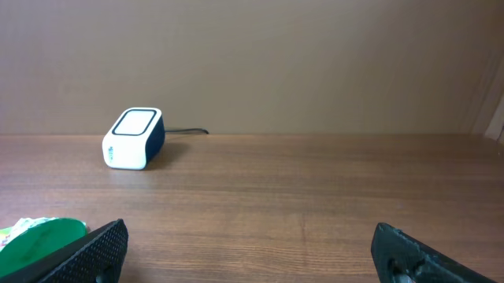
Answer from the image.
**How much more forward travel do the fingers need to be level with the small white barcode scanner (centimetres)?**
Around 36 cm.

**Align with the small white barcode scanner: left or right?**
Left.

